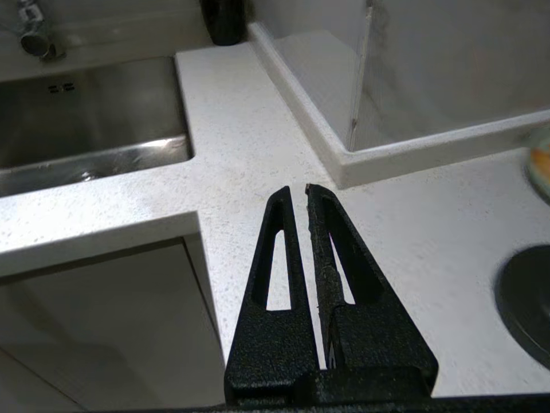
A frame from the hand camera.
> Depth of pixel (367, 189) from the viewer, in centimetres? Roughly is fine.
46 centimetres
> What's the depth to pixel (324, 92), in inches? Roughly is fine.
19 inches
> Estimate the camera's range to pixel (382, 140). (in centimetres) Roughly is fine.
45 centimetres
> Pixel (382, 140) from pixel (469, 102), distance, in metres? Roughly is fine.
0.11 metres
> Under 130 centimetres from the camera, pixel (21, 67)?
Yes
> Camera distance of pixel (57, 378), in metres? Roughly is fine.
0.65 metres
